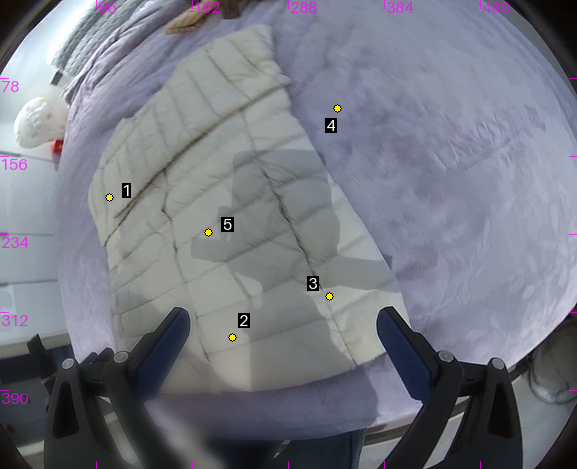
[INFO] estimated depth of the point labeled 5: 27.6 cm
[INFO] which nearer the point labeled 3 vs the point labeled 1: the point labeled 3
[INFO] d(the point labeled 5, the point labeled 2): 13.5 cm
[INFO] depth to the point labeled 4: 22.9 cm
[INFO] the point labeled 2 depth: 23.9 cm
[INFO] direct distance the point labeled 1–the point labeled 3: 49.6 cm
